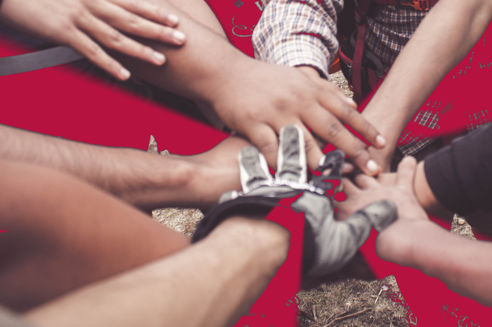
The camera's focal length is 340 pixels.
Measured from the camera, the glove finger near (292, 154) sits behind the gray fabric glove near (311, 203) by 6.7 centimetres.
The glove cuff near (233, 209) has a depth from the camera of 34.7 centimetres.
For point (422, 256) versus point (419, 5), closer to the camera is point (422, 256).
